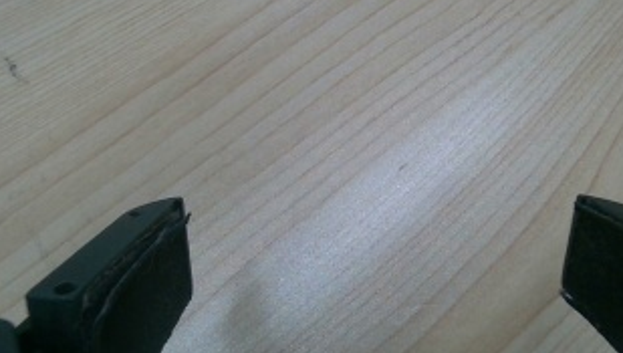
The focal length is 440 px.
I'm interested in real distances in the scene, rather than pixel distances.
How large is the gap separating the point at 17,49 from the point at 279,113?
4.14 inches

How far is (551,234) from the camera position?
0.13 metres

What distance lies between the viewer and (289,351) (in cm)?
12.3

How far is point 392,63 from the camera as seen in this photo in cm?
15.9

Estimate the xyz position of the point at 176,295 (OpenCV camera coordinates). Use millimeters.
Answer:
(-26, 23, 86)

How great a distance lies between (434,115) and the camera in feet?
0.49

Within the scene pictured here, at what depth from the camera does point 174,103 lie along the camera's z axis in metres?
0.16

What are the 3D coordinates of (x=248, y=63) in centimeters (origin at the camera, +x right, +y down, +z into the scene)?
(-2.3, -4.1, 16.3)

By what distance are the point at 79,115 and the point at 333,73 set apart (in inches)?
3.59

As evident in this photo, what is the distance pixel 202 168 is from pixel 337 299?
0.06m

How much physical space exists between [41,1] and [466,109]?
0.558 feet

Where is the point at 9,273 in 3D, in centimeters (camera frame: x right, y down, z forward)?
(-9.4, 3.0, 13.8)

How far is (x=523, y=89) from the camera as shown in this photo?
0.15 m

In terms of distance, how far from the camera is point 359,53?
16.2 cm

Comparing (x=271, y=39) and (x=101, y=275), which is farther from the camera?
(x=271, y=39)

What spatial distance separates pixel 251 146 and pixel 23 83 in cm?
9.0

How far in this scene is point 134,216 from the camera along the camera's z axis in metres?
0.08

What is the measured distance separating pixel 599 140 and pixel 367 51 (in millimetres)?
85

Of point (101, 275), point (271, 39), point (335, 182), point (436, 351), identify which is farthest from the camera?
point (271, 39)

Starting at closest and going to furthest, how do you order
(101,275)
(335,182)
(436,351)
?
(101,275)
(436,351)
(335,182)

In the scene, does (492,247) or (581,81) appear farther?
(581,81)

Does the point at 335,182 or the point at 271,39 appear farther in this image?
the point at 271,39

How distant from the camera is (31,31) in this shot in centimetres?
17.4
